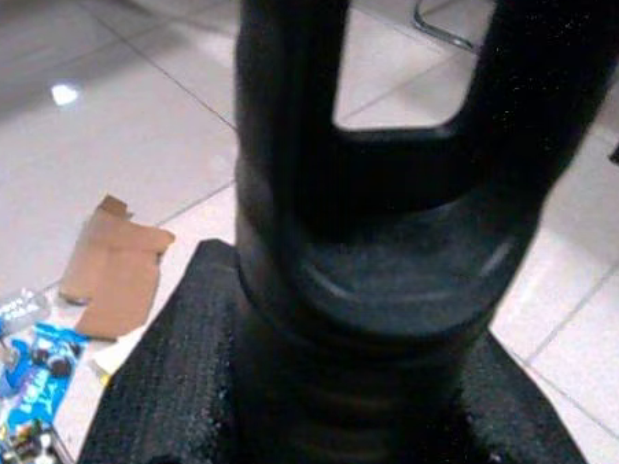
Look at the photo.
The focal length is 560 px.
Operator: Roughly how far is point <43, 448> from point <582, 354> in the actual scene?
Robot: 73.4 cm
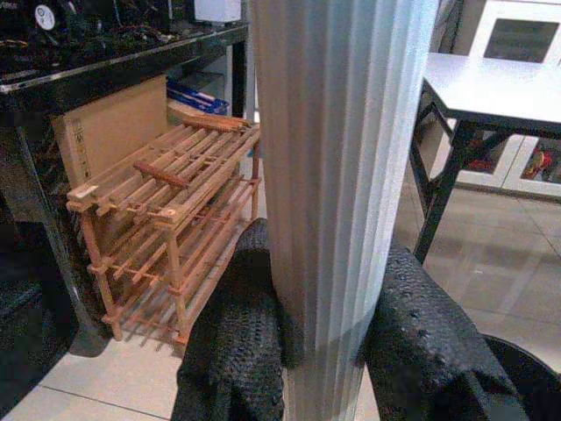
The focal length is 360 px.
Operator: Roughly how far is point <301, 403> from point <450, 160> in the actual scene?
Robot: 68.6 cm
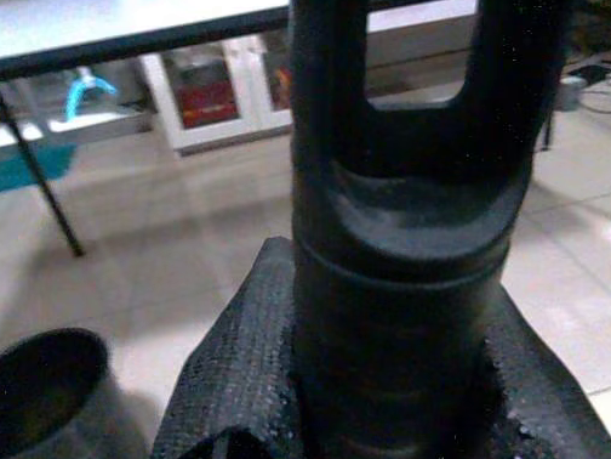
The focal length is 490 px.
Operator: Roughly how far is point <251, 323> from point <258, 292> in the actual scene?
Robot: 0.7 cm
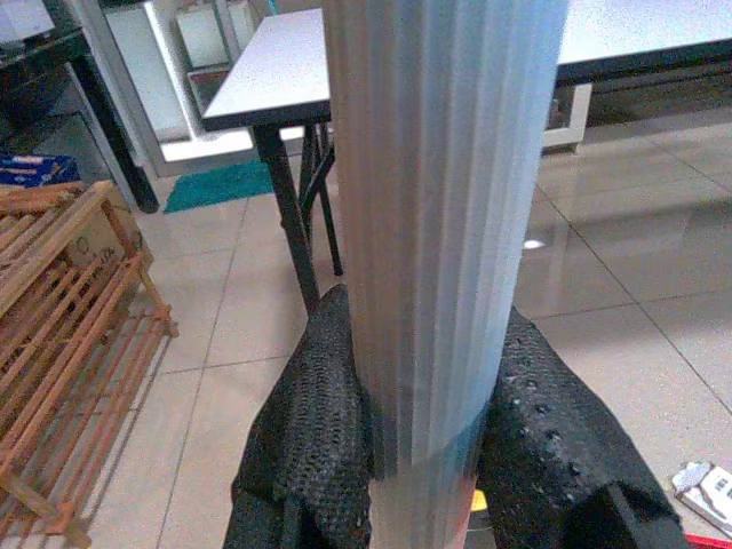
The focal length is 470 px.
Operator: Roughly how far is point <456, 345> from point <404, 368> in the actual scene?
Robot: 0.8 cm
